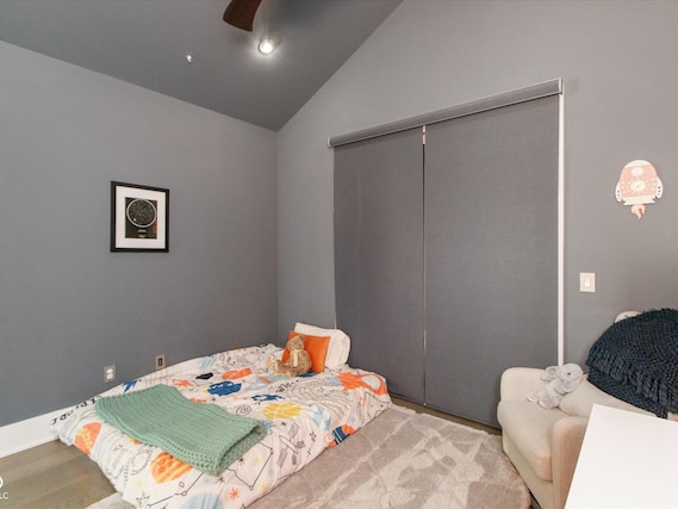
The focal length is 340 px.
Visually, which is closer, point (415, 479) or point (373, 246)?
point (415, 479)

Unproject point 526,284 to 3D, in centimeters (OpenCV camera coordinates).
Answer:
(125, 20, 232)

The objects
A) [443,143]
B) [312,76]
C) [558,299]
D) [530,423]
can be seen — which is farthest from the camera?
[312,76]

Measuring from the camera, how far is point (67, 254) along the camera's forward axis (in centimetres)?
240

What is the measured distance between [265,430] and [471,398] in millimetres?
1521

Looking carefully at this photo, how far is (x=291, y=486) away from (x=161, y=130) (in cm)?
281

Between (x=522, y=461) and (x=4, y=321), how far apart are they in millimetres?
3159

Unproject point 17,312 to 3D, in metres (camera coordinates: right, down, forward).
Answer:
(-2.09, 0.38, 2.20)

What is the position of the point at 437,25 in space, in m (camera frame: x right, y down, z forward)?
(0.79, -1.82, 2.76)

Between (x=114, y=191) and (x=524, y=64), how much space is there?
3.11 meters

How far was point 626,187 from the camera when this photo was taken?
202 cm

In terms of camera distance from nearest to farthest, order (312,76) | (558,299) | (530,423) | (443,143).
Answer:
(530,423)
(558,299)
(443,143)
(312,76)

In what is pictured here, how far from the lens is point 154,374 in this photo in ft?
8.84

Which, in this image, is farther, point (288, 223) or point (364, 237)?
point (288, 223)

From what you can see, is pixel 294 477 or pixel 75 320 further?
pixel 75 320

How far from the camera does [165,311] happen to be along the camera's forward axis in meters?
2.92

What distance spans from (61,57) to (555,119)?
3.35 m

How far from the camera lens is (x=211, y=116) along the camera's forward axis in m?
3.24

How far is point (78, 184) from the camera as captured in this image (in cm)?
245

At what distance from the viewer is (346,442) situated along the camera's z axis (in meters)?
2.22

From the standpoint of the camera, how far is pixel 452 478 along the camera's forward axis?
1855 millimetres

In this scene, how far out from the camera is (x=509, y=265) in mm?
2383

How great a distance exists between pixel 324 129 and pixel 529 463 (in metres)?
3.05
